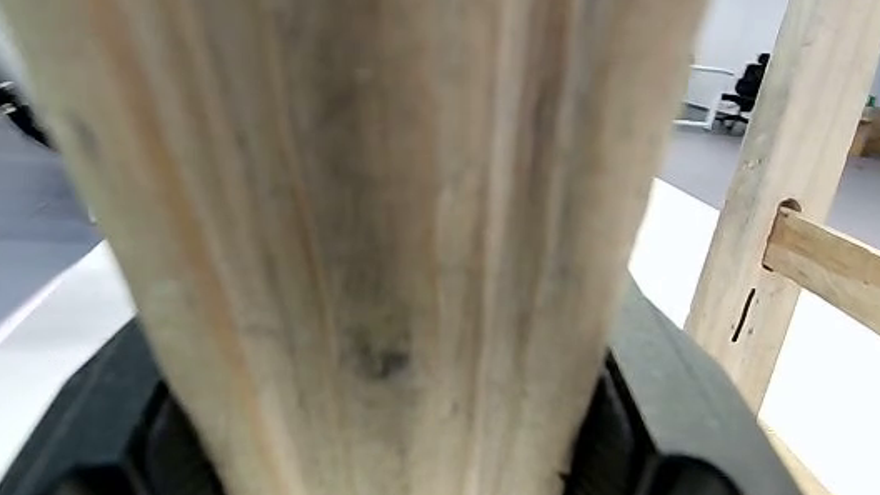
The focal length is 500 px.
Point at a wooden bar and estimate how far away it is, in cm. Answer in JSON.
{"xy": [832, 32], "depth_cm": 16.4}
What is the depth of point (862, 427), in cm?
31.2
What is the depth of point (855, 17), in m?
0.164
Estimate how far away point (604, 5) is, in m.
0.045
